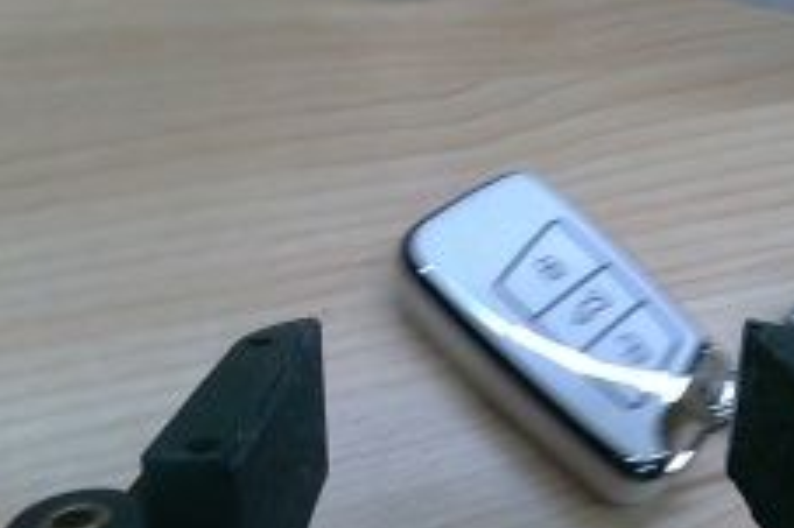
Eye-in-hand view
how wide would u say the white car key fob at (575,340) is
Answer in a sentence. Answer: I'd estimate 3.7cm.
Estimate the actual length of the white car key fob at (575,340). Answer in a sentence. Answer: I'd say 6.5cm.
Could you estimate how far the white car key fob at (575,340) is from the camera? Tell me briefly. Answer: Depth: 13.6cm.
